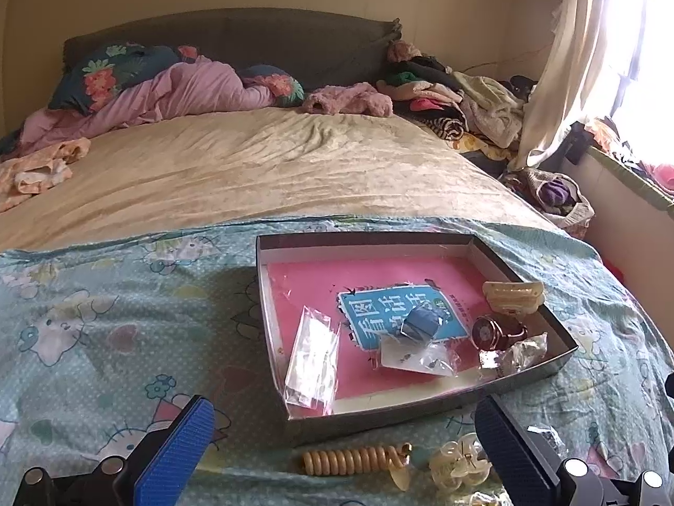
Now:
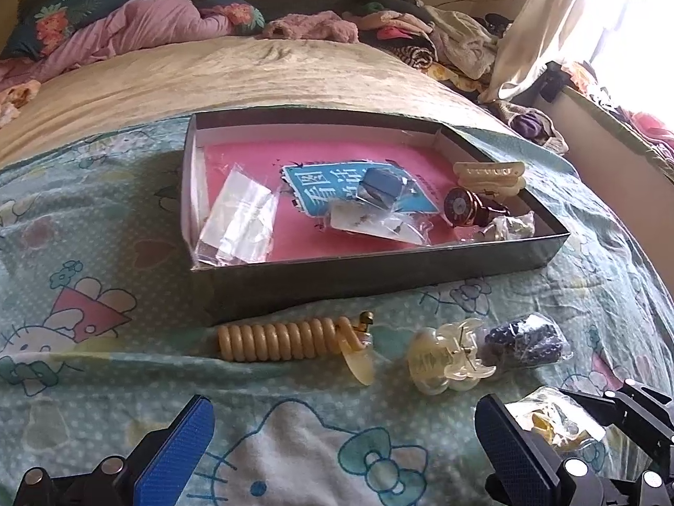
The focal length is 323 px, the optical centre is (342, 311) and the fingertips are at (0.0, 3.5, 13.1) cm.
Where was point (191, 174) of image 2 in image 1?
[265, 309]
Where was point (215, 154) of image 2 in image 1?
[278, 275]
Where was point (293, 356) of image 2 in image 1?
[355, 472]
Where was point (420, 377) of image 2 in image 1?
[439, 480]
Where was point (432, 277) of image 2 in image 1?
[457, 403]
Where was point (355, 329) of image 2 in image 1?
[398, 455]
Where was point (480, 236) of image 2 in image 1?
[500, 360]
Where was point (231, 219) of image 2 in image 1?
[306, 364]
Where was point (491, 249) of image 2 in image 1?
[506, 379]
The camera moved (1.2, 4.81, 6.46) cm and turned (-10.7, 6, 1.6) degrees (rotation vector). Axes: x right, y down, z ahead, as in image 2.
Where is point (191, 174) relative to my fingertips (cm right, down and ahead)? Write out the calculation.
In image 1: (265, 309)
Lens distortion: too large to triangulate
Depth ≈ 19.7 cm
Right of the camera ≈ -10.7 cm
Down from the camera ≈ -9.7 cm
From the fingertips = (right, down, depth) − fingertips = (-10.7, -9.7, 19.7) − (0.0, 3.5, 13.1) = (-10.7, -13.2, 6.6) cm
Is that point where the fingertips would close? no
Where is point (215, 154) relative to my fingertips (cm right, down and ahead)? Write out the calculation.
In image 1: (278, 275)
Lens distortion: too large to triangulate
Depth ≈ 26.0 cm
Right of the camera ≈ -11.9 cm
Down from the camera ≈ -14.7 cm
From the fingertips = (right, down, depth) − fingertips = (-11.9, -14.7, 26.0) − (0.0, 3.5, 13.1) = (-11.9, -18.2, 12.9) cm
Is that point where the fingertips would close? no
